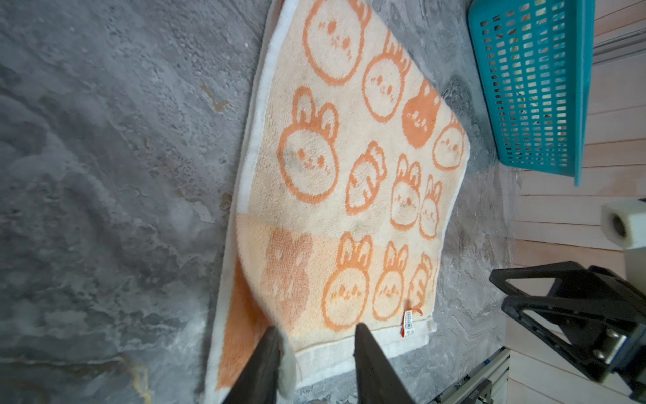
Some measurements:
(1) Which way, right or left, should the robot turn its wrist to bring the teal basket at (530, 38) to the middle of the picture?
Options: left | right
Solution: right
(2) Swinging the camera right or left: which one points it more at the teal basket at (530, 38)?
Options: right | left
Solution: right
